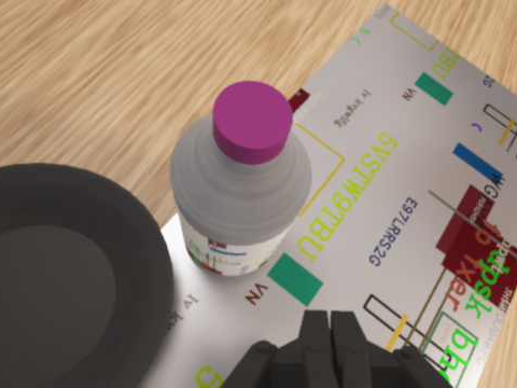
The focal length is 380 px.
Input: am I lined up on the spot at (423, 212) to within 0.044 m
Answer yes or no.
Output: no
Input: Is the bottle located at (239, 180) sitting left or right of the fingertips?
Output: left
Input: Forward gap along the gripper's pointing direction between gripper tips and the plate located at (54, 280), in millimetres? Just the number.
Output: 99
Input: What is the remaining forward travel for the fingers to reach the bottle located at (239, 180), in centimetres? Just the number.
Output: 2.5
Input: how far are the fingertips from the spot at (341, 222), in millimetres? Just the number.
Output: 171
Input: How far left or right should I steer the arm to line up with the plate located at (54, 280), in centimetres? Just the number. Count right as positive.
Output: -16.9
